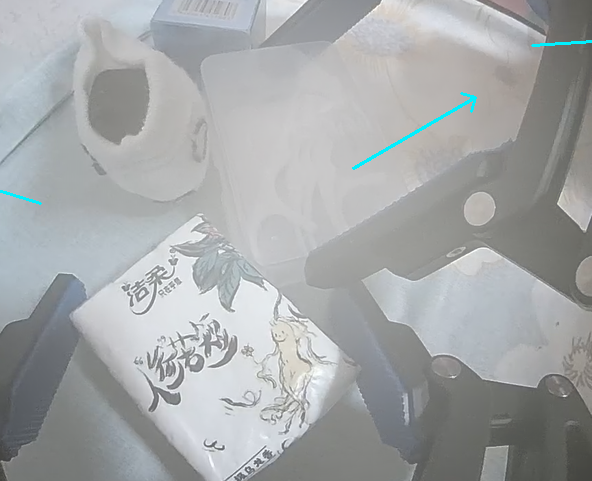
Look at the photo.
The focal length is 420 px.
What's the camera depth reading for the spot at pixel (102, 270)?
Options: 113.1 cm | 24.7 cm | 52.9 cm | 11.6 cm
11.6 cm

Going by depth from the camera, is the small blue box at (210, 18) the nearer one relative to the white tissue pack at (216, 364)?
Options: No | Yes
No

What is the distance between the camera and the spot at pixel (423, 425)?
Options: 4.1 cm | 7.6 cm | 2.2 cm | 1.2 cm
7.6 cm

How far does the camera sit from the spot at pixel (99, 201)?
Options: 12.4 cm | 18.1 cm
12.4 cm

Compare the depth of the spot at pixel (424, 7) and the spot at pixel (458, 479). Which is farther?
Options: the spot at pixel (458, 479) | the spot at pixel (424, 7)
the spot at pixel (424, 7)

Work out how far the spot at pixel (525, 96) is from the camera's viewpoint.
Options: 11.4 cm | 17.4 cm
17.4 cm

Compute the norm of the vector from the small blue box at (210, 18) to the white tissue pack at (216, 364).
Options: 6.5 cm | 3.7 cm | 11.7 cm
11.7 cm

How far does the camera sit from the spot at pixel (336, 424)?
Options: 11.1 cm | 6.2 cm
11.1 cm

